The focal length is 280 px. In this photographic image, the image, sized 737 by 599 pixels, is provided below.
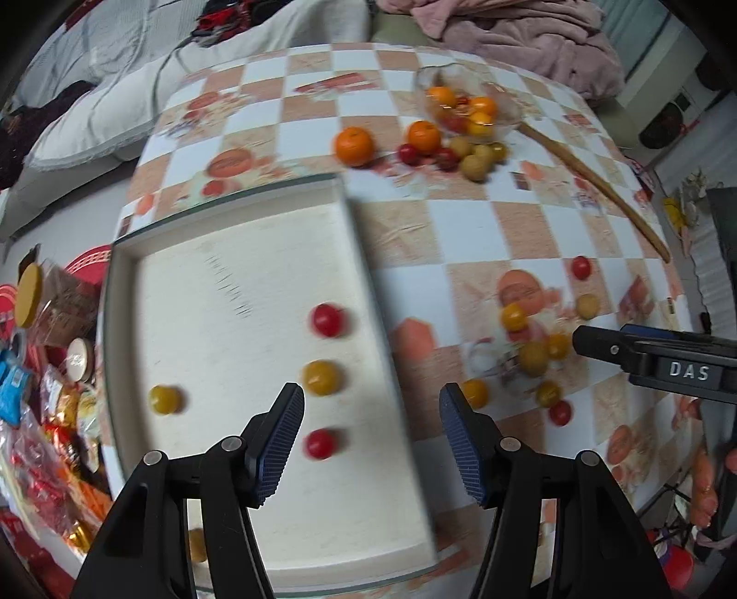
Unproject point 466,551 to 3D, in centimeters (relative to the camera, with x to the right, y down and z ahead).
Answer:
(7.6, 18.8, 15.8)

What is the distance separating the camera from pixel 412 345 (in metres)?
0.199

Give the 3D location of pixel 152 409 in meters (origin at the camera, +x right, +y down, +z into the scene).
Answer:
(-0.170, 0.074, 0.164)

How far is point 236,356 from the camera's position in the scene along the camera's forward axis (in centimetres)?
18.2

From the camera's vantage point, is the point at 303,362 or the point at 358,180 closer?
the point at 303,362

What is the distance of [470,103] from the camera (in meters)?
0.248

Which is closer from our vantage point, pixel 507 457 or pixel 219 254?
pixel 507 457

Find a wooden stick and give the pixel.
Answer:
(597, 182)

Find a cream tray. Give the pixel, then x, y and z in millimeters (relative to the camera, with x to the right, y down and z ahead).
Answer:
(359, 258), at (-7, -36, 178)

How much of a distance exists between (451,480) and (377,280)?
0.158 meters

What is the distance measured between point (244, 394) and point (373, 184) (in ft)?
0.650

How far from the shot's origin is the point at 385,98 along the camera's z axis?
0.883ft

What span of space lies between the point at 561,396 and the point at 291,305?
23.2 centimetres

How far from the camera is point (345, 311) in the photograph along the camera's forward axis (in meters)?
0.198

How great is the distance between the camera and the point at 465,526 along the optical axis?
16.5 centimetres

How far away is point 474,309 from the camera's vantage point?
209 millimetres

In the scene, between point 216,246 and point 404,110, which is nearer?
point 216,246

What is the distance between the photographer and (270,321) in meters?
0.190

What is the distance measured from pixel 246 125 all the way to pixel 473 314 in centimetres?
30.6
